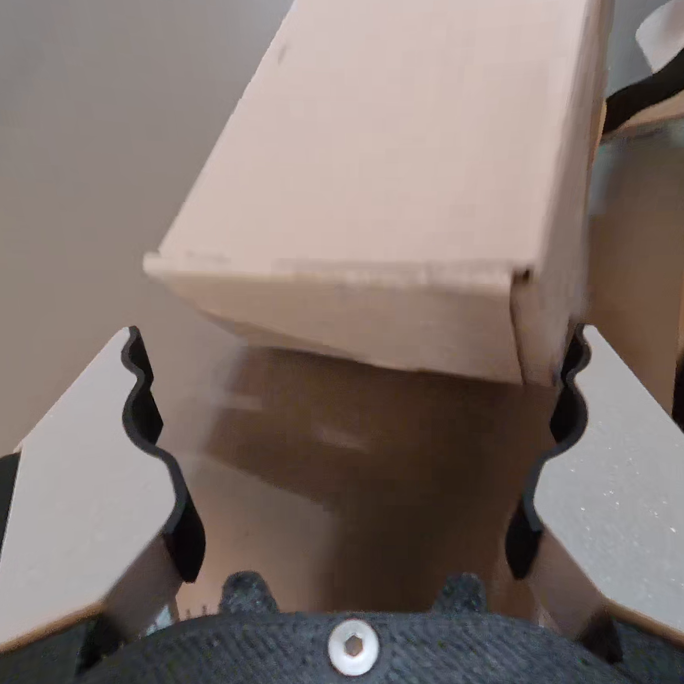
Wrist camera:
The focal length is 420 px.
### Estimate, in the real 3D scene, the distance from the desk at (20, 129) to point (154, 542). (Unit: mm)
225 mm

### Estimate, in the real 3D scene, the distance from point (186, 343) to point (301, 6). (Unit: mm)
130 mm

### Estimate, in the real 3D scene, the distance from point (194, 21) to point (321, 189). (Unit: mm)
183 mm

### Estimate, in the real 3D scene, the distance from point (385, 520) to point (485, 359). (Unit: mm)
88 mm

